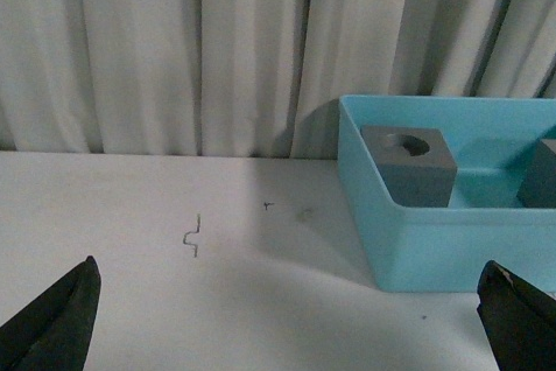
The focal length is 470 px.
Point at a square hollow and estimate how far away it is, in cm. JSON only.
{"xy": [413, 158], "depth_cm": 47.4}
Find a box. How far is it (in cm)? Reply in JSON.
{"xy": [422, 249], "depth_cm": 39.7}
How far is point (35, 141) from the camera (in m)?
0.62
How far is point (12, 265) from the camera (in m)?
0.47
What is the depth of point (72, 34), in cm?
54.1
